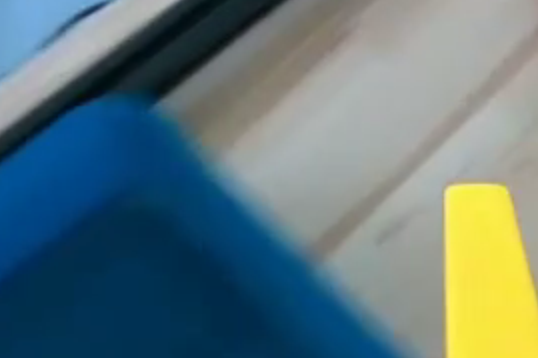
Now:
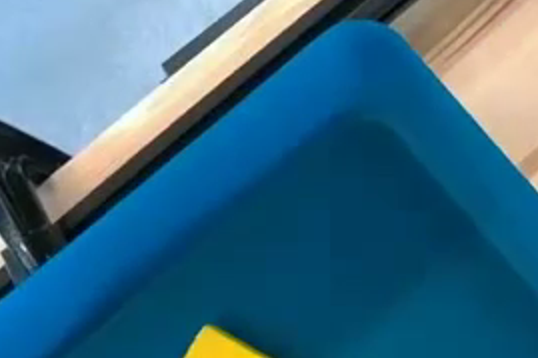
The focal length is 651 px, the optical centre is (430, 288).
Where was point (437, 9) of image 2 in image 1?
[215, 83]
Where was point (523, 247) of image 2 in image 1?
[319, 332]
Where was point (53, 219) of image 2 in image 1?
out of view
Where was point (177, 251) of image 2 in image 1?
out of view
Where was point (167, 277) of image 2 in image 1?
out of view
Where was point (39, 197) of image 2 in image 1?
out of view
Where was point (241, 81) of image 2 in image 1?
out of view
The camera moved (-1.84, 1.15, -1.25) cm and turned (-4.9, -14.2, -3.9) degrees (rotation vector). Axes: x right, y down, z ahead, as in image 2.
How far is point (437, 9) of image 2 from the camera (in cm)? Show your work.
Match in image 1: (215, 83)
Lens distortion: small
Corrected for the turn = (215, 83) rotated by (4.9, 14.2, 3.9) degrees = (396, 22)
Disparity in x = 396 - 437 = -41 px
Pixels from centre = 396 - 430 = -34 px
Depth = (focal length · move right - pixels from centre · move ahead) / disparity = (651 · (-1.84) - (-34) · (-1.25)) / (-41) = (-1197.84 - 42.5) / (-41) = -1240.34 / (-41) = 30.3 cm
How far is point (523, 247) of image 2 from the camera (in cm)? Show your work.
Match in image 1: (319, 332)
Lens distortion: small
Corrected for the turn = (319, 332) rotated by (4.9, 14.2, 3.9) degrees = (481, 274)
Disparity in x = 481 - 523 = -42 px
Pixels from centre = 481 - 430 = 51 px
Depth = (focal length · move right - pixels from centre · move ahead) / disparity = (651 · (-1.84) - 51 · (-1.25)) / (-42) = (-1197.84 - (-63.75)) / (-42) = -1134.09 / (-42) = 27.0 cm
